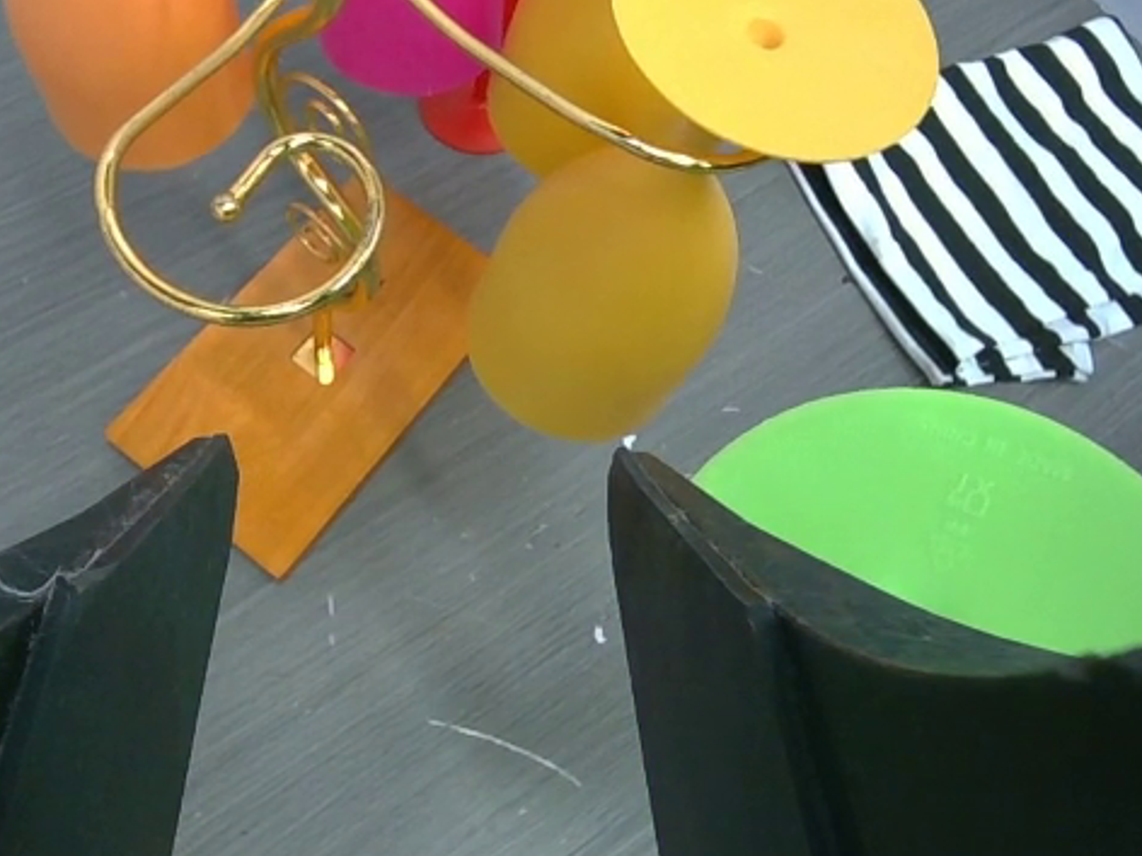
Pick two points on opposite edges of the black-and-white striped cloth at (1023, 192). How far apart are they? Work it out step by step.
Real size ~ 20.3 cm
Edge pixels: (949, 71), (1111, 335)
Size in the image = sqrt((1111 - 949)**2 + (335 - 71)**2) = 310 px
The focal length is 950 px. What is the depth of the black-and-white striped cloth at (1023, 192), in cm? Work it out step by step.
Depth = focal length * real size / size in the image = 950 * 20.3 / 310 = 62.2 cm
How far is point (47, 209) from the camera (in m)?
0.557
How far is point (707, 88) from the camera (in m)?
0.197
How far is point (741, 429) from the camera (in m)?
0.538
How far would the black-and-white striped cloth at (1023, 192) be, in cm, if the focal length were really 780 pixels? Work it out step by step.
Depth = focal length * real size / size in the image = 780 * 20.3 / 310 = 51.1 cm
